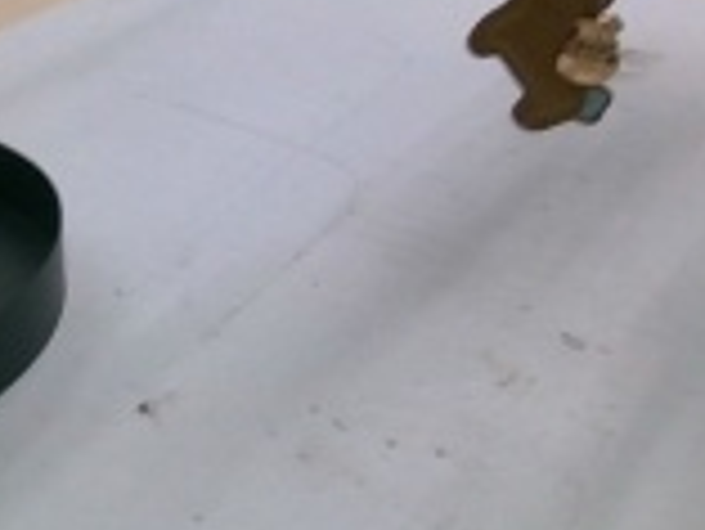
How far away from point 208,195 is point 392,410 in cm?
13.4

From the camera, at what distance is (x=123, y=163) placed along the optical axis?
412 millimetres

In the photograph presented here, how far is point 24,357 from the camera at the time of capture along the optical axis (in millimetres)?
302

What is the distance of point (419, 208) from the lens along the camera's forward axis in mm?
406

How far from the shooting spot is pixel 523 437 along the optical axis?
12.22 inches

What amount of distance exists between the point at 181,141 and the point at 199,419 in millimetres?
171

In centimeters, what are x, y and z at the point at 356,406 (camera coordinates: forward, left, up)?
(31.2, 0.0, -4.3)

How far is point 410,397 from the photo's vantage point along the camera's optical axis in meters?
0.318

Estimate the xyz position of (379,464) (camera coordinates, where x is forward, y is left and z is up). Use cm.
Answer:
(29.4, -0.6, -5.8)

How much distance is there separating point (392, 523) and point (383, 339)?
0.076 m

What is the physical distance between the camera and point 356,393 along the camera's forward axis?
0.317 meters

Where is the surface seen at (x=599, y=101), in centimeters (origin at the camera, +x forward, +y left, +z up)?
(27.1, -6.5, 4.4)

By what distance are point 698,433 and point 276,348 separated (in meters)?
0.132

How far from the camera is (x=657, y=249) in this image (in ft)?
1.311

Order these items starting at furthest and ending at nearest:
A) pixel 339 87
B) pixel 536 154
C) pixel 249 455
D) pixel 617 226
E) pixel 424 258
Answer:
1. pixel 339 87
2. pixel 536 154
3. pixel 617 226
4. pixel 424 258
5. pixel 249 455

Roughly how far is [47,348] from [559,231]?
205mm

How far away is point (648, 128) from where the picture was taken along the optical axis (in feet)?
1.585

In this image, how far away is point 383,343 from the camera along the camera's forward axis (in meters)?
0.338

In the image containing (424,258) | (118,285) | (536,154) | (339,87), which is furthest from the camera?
(339,87)

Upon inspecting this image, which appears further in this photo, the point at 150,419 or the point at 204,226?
the point at 204,226

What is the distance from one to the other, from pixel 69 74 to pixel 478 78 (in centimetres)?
20.9

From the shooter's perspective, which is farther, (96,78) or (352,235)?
(96,78)

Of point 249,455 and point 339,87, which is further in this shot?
point 339,87
